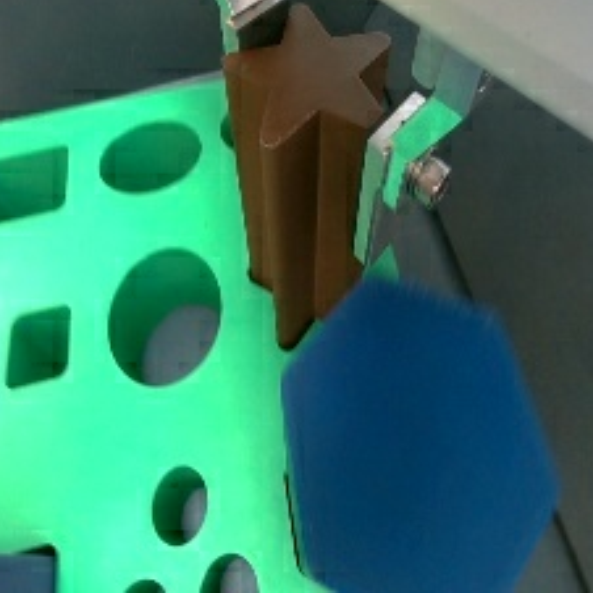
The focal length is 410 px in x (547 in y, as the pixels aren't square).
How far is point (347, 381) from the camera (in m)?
0.08
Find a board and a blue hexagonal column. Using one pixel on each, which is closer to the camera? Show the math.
Board: pixel (74, 263), depth ≈ 20.1 cm
Blue hexagonal column: pixel (413, 460), depth ≈ 7.1 cm
Depths: 7.1 < 20.1
Closer to the camera: blue hexagonal column
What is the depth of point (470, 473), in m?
0.07
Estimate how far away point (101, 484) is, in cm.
16.4
